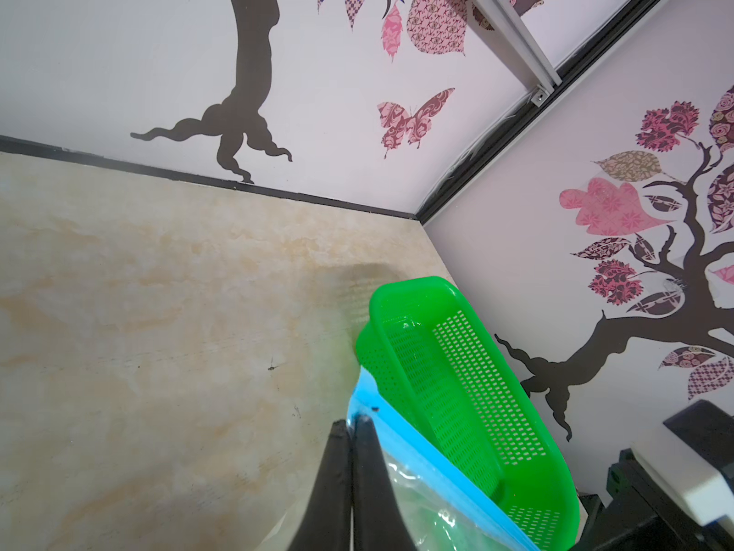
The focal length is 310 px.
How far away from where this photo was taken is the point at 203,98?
1.366ft

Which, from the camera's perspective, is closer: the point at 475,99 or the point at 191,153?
the point at 191,153

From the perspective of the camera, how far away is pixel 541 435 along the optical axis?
0.516 meters

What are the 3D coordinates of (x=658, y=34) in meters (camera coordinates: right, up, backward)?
(0.555, 0.430, -0.600)

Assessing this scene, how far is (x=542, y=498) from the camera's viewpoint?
0.490m

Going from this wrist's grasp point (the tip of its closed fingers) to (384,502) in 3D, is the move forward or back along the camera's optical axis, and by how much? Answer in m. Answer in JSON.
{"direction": "back", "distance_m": 0.030}

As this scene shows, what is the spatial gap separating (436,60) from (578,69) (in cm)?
35.1

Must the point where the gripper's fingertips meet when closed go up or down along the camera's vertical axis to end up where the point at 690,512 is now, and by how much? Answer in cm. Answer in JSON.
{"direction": "down", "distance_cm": 6.6}

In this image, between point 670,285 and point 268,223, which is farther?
point 670,285

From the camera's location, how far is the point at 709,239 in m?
0.574

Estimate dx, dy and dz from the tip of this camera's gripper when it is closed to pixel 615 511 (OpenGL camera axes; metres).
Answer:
(0.172, -0.101, -0.127)

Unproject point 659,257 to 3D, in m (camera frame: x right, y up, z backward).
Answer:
(0.554, 0.033, -0.617)

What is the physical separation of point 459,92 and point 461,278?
440 millimetres

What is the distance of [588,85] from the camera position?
2.215ft

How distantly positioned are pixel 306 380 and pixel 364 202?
0.492 m

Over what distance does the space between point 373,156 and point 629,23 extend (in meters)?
0.550

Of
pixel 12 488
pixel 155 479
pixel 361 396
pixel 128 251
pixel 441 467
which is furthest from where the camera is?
pixel 128 251

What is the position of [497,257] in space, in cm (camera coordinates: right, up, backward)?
(33.2, 4.6, -81.4)

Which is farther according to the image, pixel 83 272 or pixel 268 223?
pixel 268 223

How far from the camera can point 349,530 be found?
0.065 metres

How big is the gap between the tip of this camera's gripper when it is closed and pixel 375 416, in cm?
1.5

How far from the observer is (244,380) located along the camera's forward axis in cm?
35.8

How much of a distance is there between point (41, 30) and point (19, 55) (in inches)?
1.41

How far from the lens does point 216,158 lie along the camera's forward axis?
0.493 meters

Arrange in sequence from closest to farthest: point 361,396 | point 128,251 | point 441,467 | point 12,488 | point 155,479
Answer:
point 361,396 → point 441,467 → point 12,488 → point 155,479 → point 128,251

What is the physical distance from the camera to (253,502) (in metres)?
0.305

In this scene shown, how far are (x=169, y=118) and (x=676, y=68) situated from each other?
0.884 m
